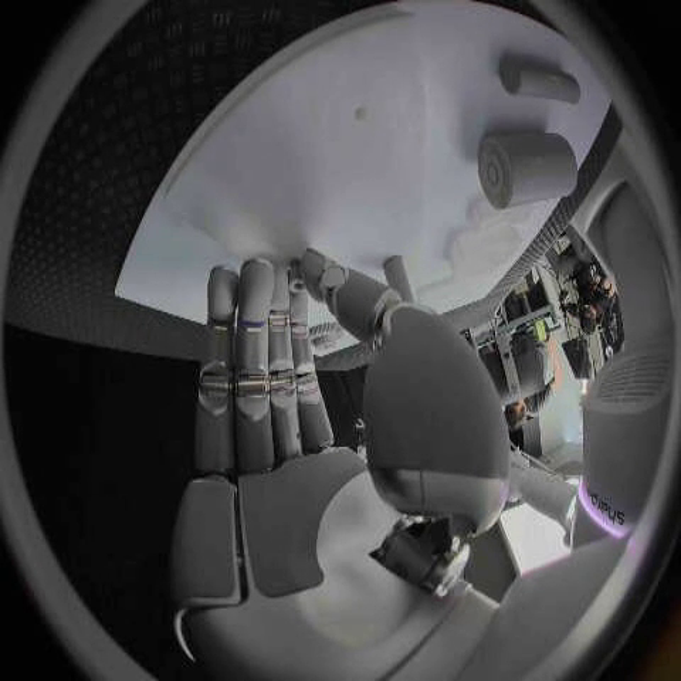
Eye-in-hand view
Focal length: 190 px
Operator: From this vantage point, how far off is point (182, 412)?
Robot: The depth is 24.9 centimeters.
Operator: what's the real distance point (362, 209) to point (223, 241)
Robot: They're about 8.1 centimeters apart.
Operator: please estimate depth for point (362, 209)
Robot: 9.9 centimeters, roughly.
